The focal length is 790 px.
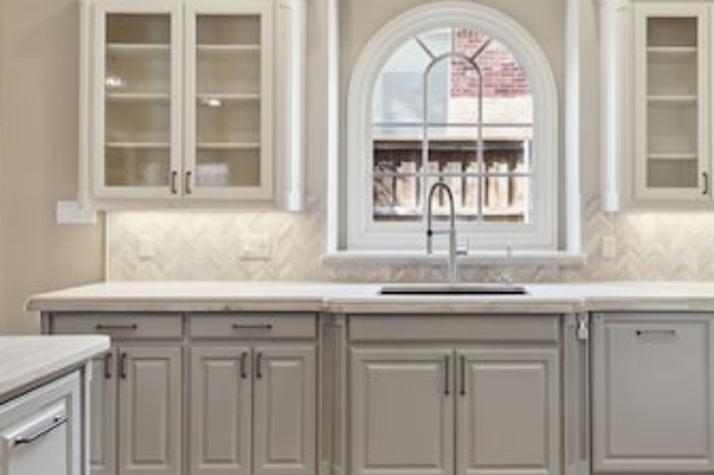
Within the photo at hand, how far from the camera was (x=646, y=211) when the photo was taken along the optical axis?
3646mm

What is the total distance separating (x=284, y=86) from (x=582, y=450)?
211 centimetres

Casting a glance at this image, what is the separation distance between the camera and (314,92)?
395cm

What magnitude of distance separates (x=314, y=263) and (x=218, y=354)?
0.77m

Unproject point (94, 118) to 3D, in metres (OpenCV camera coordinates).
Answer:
(-1.19, -0.55, 3.77)

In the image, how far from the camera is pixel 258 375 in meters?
3.44

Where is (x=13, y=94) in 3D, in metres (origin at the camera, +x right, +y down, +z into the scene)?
(-1.68, -0.71, 4.09)

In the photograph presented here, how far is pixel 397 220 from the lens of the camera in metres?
4.32

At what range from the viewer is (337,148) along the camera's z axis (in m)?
4.26

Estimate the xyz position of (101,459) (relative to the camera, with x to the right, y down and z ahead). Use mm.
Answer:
(-1068, 935, 3533)

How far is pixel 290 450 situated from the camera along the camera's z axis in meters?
3.44

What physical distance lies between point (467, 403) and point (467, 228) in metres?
1.20

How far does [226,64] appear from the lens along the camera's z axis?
3.76 m

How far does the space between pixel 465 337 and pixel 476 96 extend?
5.09 ft

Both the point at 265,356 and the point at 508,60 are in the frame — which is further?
the point at 508,60

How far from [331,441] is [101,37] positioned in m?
2.11

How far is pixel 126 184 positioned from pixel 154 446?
3.90 feet

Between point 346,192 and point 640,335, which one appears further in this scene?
point 346,192

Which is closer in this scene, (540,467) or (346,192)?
(540,467)

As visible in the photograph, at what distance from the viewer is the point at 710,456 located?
328cm

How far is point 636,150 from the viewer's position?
3.55 metres
